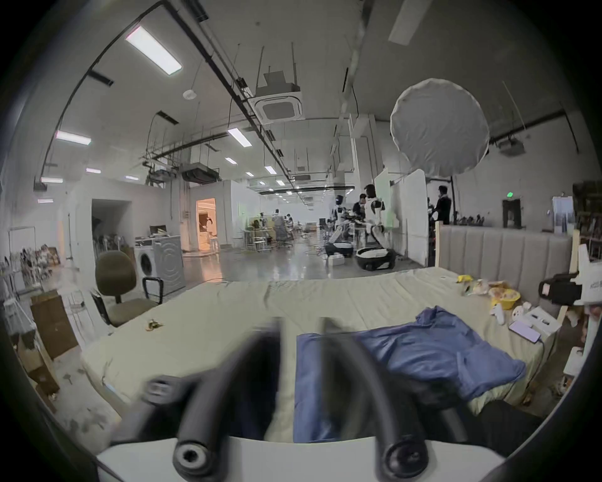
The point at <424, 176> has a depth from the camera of 93.6 in.
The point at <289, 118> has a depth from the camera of 130.6 in.
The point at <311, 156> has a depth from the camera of 307.3 in.
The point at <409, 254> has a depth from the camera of 129.8 in.
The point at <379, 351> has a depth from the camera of 17.9 in.
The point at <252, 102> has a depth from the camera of 103.7 in.
